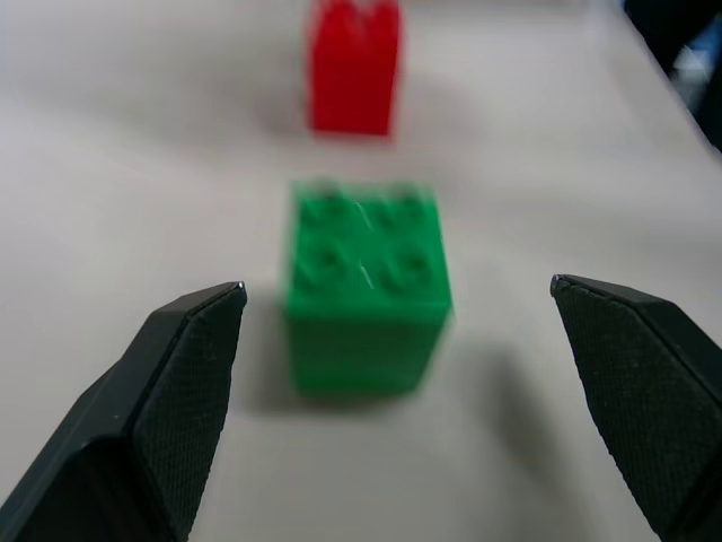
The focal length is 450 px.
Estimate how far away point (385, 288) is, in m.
0.089
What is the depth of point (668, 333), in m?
0.067
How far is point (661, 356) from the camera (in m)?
0.066
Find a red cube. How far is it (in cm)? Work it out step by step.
Pixel: (354, 40)
Edge pixels: (310, 62), (396, 68)
Span in the image = √((396 − 310)² + (68 − 62)²) = 86 px
Physical span ≈ 3.0 cm
Distance = focal length × physical span ÷ span in the image = 450 × 3.0 ÷ 86 = 15.7 cm
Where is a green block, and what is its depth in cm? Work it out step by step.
Pixel: (369, 293)
Edge pixels: (288, 289), (449, 289)
Span in the image = 449 − 288 = 161 px
Physical span ≈ 3.2 cm
Distance = focal length × physical span ÷ span in the image = 450 × 3.2 ÷ 161 = 8.9 cm
